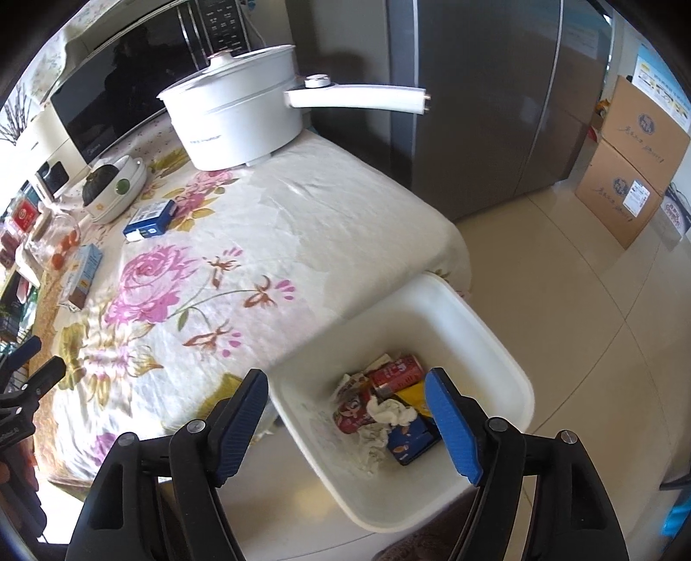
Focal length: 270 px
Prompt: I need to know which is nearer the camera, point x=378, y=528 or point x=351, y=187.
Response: Point x=378, y=528

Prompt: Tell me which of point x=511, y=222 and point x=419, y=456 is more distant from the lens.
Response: Point x=511, y=222

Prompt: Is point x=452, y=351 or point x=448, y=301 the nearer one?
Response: Point x=448, y=301

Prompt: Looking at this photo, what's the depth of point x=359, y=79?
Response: 38.2 cm

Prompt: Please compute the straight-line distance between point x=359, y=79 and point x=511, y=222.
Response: 56.4 cm

